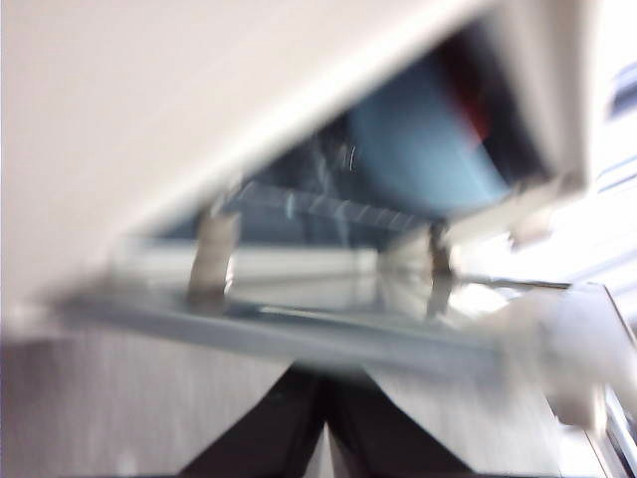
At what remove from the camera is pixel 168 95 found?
3.06 inches

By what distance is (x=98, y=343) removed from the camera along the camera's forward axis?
0.203 m

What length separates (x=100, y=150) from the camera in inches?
3.27

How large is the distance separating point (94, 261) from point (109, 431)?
0.383 ft

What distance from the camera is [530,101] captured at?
0.510 feet

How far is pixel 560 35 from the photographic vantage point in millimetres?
113

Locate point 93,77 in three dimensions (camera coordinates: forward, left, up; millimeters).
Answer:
(72, 37, 26)

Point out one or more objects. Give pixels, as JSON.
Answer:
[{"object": "apple", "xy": [480, 119]}, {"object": "bowl", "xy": [418, 149]}]

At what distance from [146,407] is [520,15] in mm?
210

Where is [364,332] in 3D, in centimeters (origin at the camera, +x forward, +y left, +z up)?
(11.0, -0.9, -2.2)

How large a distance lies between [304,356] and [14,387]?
0.134m

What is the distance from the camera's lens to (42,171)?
0.272 feet

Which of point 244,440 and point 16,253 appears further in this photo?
point 16,253

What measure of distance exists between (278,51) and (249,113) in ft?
0.045

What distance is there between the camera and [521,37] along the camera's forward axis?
117mm

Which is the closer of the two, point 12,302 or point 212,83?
point 212,83

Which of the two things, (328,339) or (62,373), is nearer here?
(328,339)

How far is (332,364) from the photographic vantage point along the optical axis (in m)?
0.099
